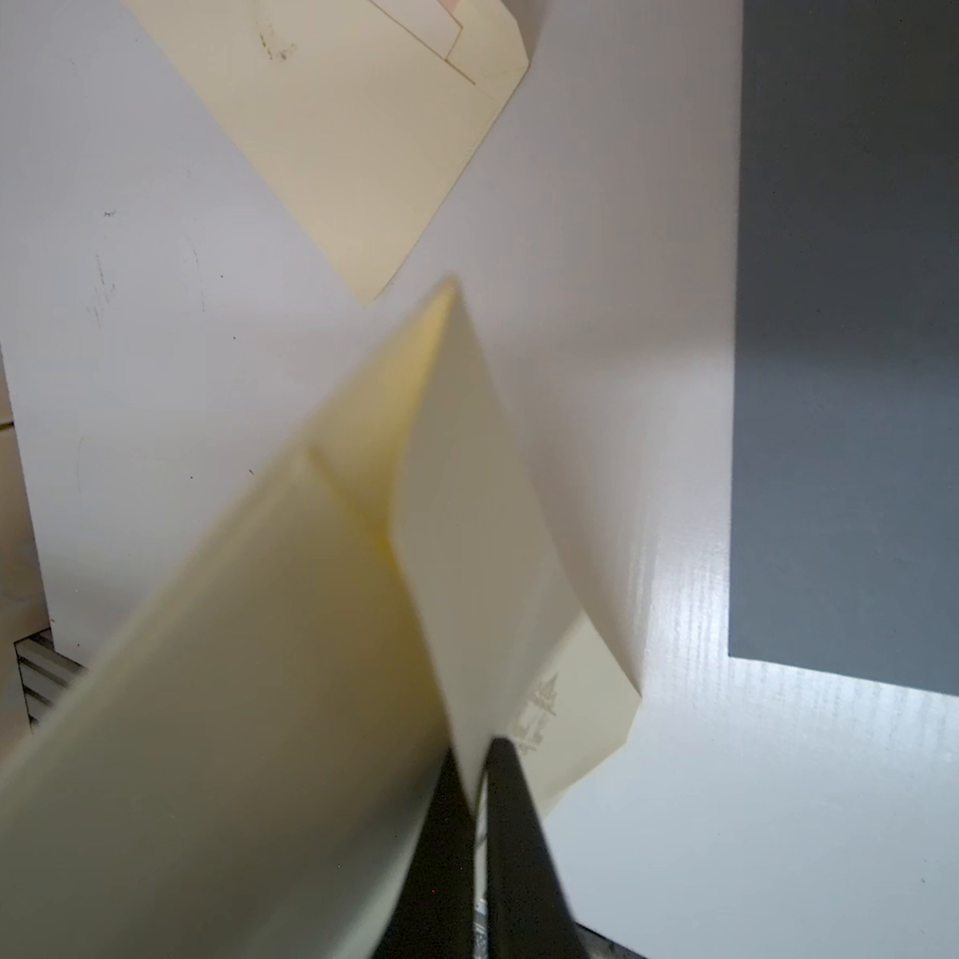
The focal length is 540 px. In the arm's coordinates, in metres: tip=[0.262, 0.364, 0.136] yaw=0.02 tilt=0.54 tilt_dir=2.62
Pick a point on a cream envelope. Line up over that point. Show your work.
Cream envelope: pixel (358, 114)
Going straight down, the gripper lands at: (477, 776)
Offset right in the image ~ -0.123 m
Offset up in the image ~ 0.163 m
Image right, in the arm's axes = (cos(yaw), sin(yaw)) = (cos(0.02), sin(0.02)) = (1.000, 0.020)
Image up, in the arm's axes = (-sin(yaw), cos(yaw)) = (-0.020, 1.000)
Move = offset right * image right + offset up * image up = -0.123 * (1.000, 0.020) + 0.163 * (-0.020, 1.000) = (-0.126, 0.161) m
Goal = tip + move = (0.262, 0.364) + (-0.126, 0.161) = (0.136, 0.525) m
Length of the move = sqrt((-0.126)**2 + 0.161**2) = 0.204 m
Lined up to begin with (within 0.02 m)? 0.204 >= 0.02, so no
